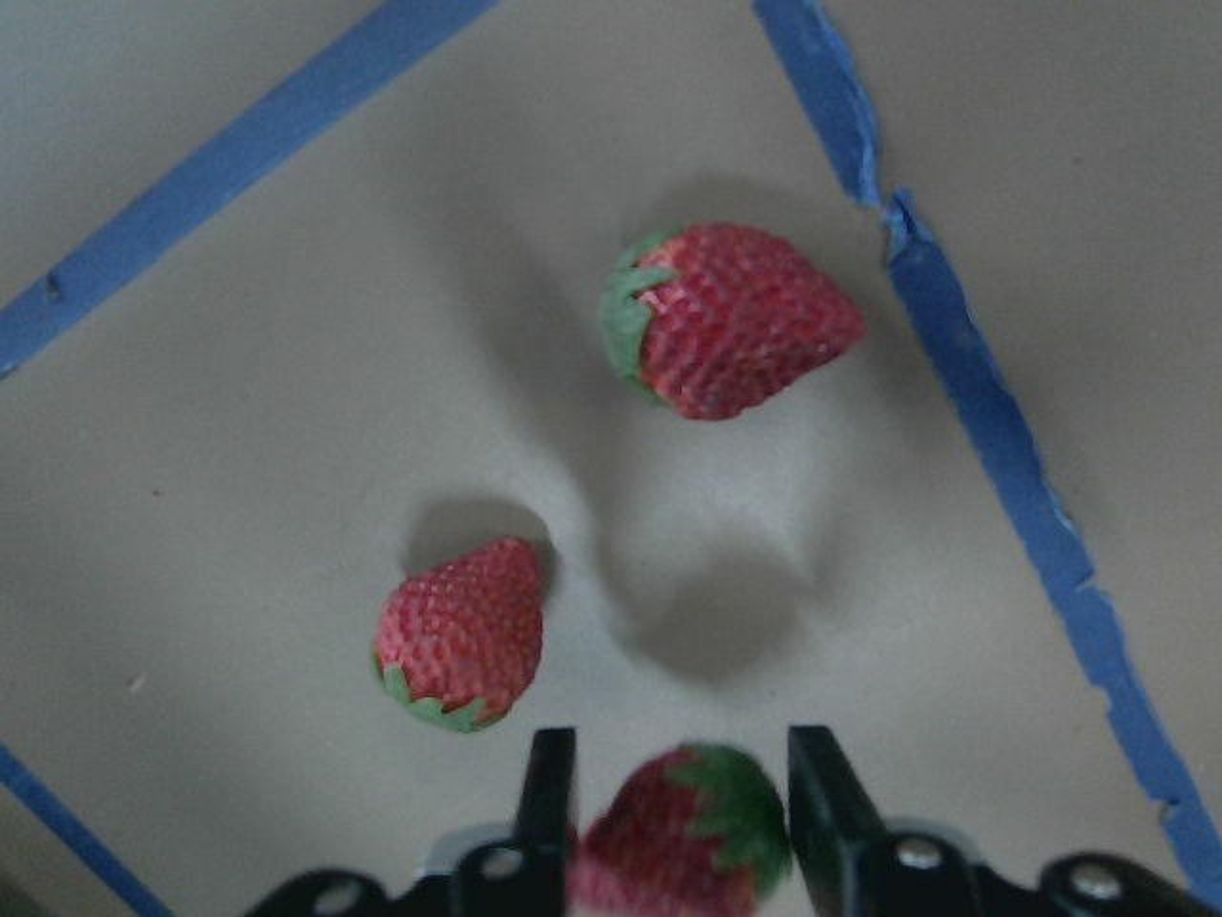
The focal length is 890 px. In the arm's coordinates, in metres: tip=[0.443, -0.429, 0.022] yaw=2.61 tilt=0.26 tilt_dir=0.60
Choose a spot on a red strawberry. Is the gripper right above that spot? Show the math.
Red strawberry: pixel (715, 314)
Where the gripper would land: (687, 690)
Error right in the picture ≈ 0.005 m
Error up in the picture ≈ 0.084 m
Picture right, in the arm's axes = (cos(yaw), sin(yaw)) = (cos(2.61), sin(2.61)) = (-0.862, 0.507)
Picture up, in the arm's axes = (-sin(yaw), cos(yaw)) = (-0.507, -0.862)
Move = error right × picture right + error up × picture up = 0.005 × (-0.862, 0.507) + 0.084 × (-0.507, -0.862) = (-0.047, -0.070) m
Target = tip + move = (0.443, -0.429) + (-0.047, -0.070) = (0.396, -0.499) m
Distance to move = √((-0.047)² + (-0.070)²) = 0.084 m
Lined up (within 0.02 m)? 0.084 ≥ 0.02, so no
